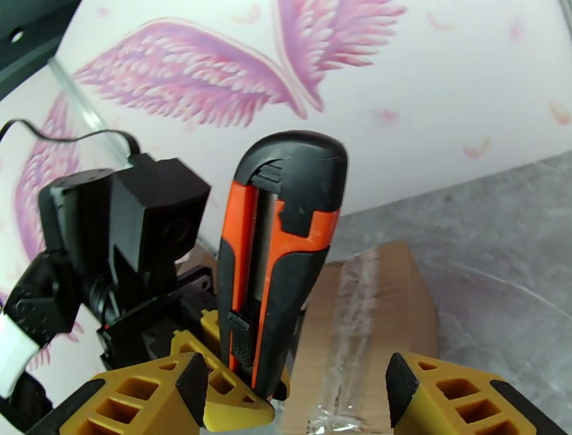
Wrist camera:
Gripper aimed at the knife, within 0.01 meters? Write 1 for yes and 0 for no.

0

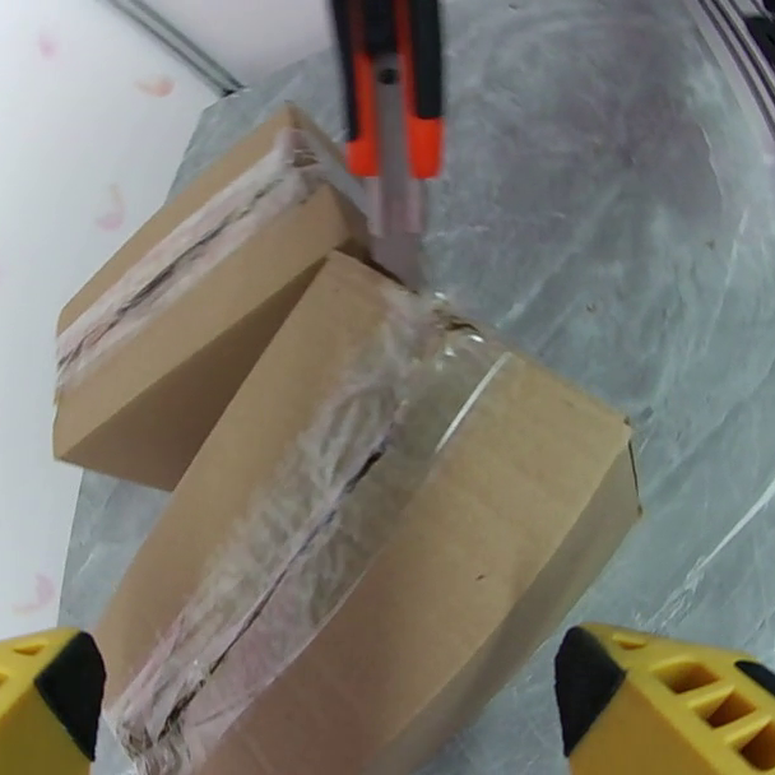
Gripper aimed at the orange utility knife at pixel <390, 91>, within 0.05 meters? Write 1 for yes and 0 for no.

0

